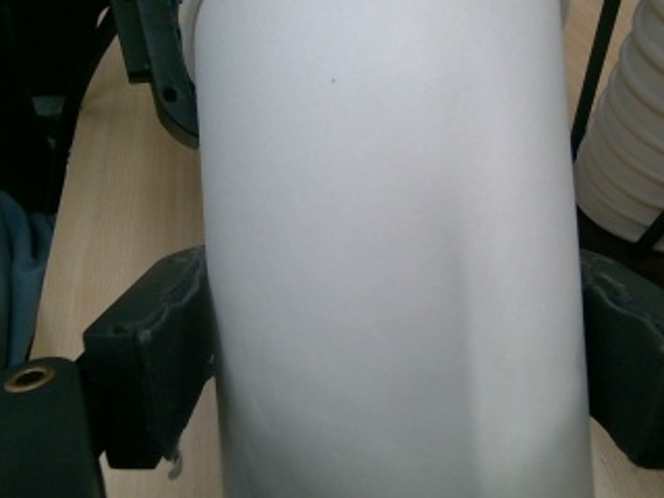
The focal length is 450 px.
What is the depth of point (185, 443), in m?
0.20
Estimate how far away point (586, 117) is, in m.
0.23
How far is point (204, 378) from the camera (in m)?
0.08
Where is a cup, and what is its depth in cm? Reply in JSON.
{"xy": [382, 154], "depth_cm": 6.4}
